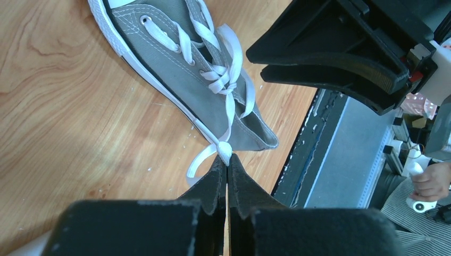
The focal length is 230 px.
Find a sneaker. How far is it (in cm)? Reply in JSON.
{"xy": [183, 55], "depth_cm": 20.4}
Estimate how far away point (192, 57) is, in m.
0.205
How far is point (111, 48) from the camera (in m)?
0.208
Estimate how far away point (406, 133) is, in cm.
84.8
